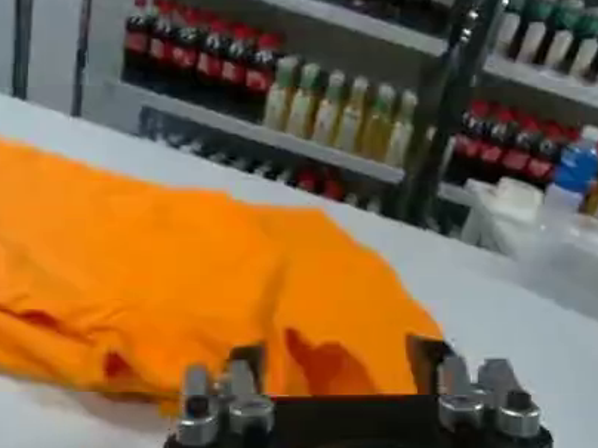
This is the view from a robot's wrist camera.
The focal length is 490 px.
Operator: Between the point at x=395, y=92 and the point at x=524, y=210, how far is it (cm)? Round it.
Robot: 53
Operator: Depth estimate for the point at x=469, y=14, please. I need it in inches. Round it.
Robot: 46
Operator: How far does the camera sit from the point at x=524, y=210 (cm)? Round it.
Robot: 105
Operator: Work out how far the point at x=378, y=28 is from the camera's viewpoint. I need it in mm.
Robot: 1303
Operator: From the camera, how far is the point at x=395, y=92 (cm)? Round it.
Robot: 139
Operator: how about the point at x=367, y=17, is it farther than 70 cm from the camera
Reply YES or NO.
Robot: YES
